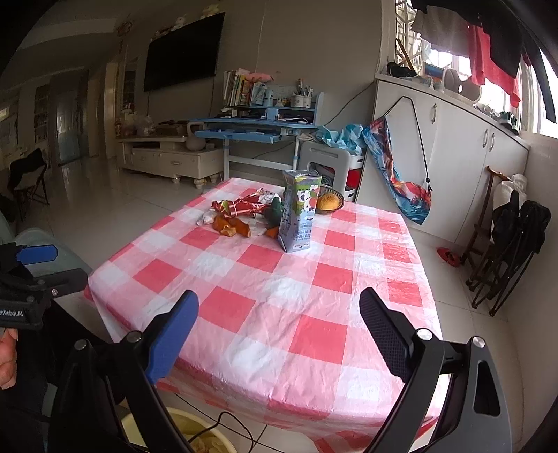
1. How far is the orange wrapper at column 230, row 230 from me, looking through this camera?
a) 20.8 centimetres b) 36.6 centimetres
b
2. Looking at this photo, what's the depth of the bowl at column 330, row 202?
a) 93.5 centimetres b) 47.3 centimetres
b
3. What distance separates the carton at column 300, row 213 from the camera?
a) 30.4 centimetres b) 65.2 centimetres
a
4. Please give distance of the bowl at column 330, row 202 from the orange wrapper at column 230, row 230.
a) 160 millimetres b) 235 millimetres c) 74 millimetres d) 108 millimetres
b
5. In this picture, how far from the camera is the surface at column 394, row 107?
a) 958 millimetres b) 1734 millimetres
a
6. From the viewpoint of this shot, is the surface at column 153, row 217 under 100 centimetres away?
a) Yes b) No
b
